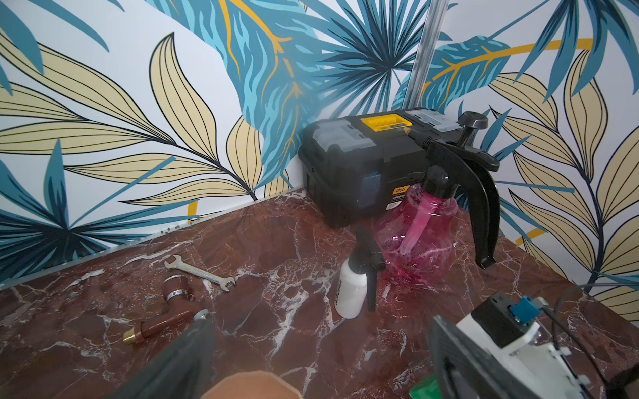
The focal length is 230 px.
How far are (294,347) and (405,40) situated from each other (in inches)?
28.86

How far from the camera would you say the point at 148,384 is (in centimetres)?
6.2

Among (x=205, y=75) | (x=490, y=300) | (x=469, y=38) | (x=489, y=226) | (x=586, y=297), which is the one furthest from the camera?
(x=469, y=38)

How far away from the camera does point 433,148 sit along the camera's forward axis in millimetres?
327

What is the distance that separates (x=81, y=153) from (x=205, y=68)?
0.245 m

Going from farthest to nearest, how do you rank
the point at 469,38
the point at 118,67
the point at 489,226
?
the point at 469,38 → the point at 118,67 → the point at 489,226

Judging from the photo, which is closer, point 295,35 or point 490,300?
point 490,300

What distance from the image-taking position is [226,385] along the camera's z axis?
8.49 inches

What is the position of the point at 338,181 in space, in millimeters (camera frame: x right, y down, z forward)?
(39, -34, 450)

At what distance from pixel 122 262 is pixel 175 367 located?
0.500 meters

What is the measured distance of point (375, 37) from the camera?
1.854 feet

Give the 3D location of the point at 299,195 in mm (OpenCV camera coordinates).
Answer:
(-54, -10, 622)

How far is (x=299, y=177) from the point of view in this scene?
0.666m

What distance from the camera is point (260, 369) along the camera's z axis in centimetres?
33.0

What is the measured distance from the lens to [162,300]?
1.284ft

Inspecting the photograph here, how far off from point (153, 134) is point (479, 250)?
1.852 ft

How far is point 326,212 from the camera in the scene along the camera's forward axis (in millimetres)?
536

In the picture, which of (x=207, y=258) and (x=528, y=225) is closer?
(x=207, y=258)

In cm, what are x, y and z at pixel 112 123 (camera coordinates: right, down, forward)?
(-34.8, -11.9, 37.9)

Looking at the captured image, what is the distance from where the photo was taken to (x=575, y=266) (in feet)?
1.675

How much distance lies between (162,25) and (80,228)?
38.2 cm

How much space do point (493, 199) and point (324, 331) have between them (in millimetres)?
309

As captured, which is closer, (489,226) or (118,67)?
(489,226)
